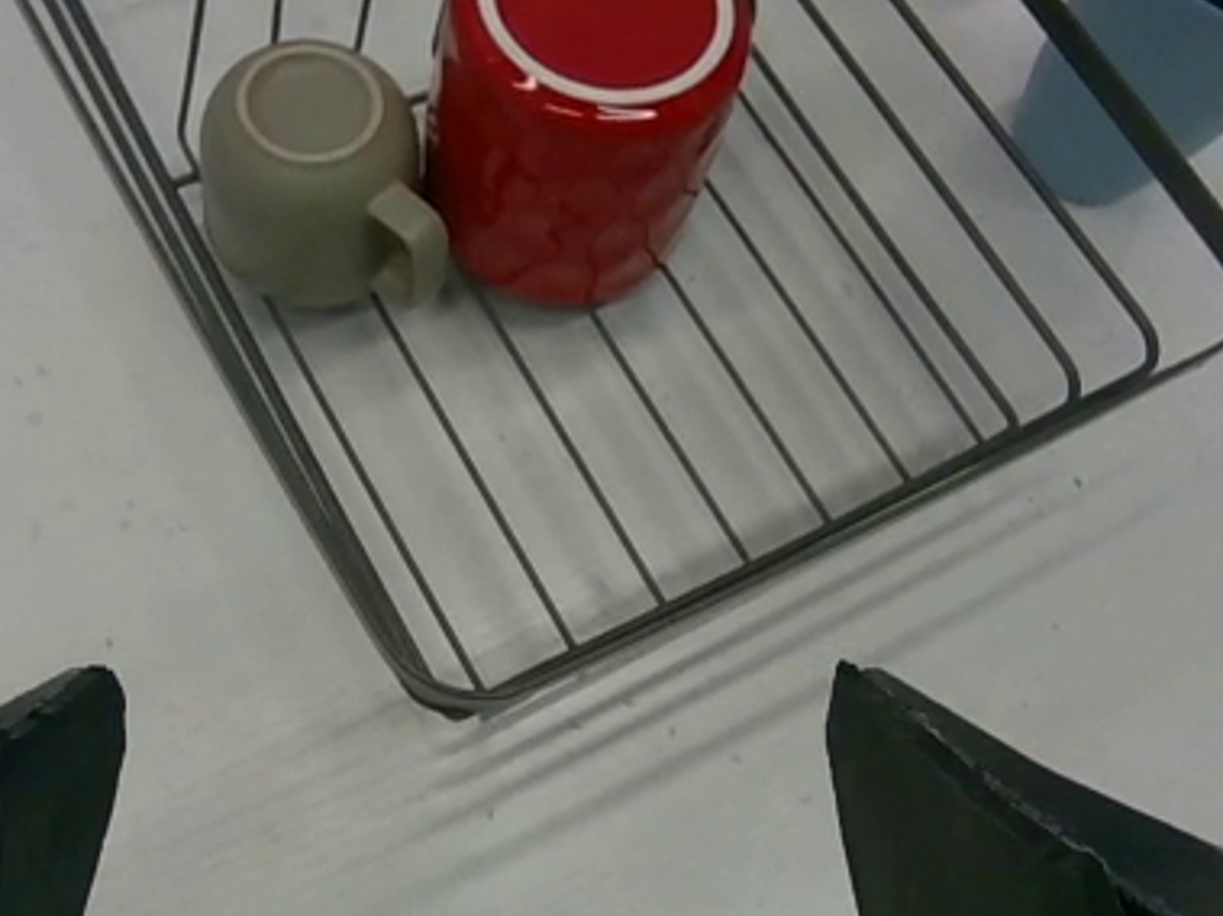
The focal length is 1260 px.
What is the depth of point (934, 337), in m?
0.435
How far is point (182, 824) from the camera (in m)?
0.351
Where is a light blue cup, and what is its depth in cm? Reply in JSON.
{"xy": [1205, 49], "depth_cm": 37.6}
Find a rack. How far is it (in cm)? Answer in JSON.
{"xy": [882, 311], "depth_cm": 43.6}
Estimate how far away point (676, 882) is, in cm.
36.2
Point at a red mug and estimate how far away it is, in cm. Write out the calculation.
Position in the image: (595, 20)
Endpoints: (437, 62), (717, 136)
Size in pixels = √((717 - 437)² + (136 - 62)²) = 290 px
Physical size ≈ 7.9 cm
Depth = focal length × physical size / size in pixels = 1260 × 7.9 / 290 = 34.3 cm
